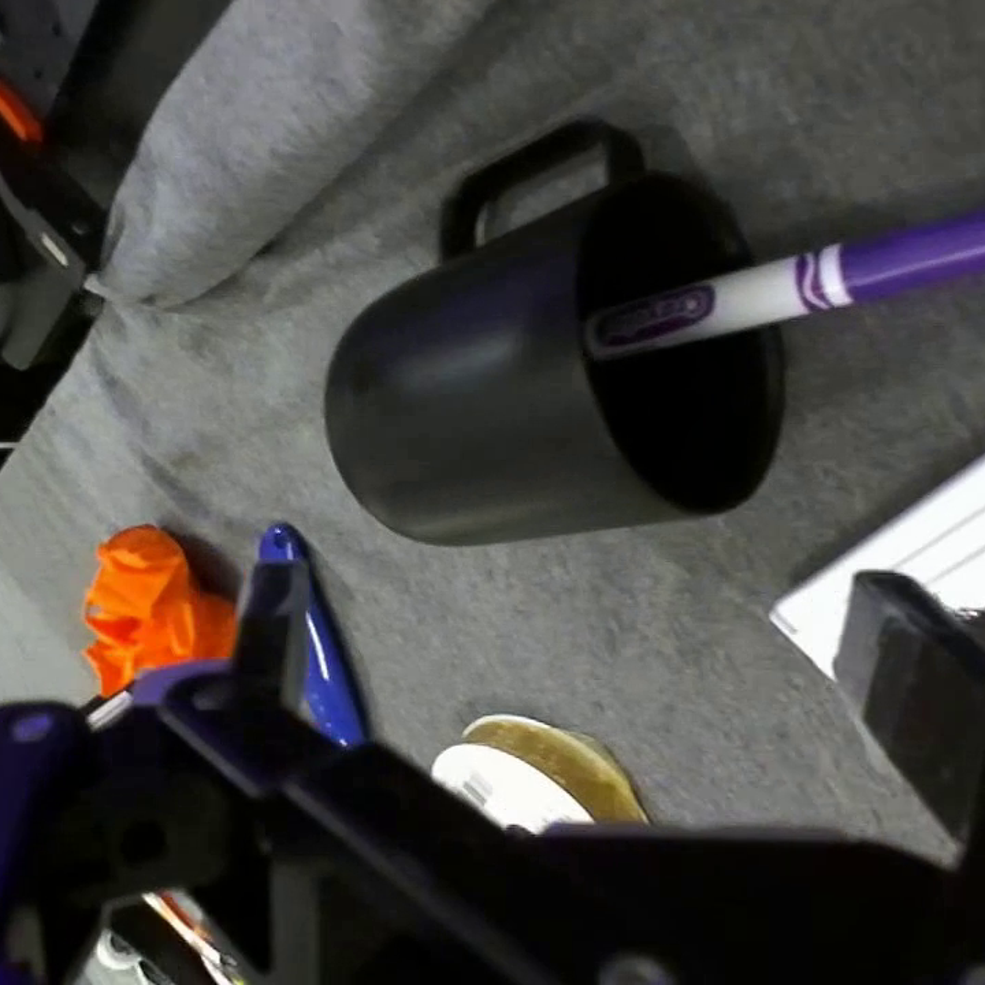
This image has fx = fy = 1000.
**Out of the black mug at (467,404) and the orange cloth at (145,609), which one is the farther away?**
the orange cloth

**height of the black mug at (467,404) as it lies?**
0.084 m

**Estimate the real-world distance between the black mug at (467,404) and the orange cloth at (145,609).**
0.292 m

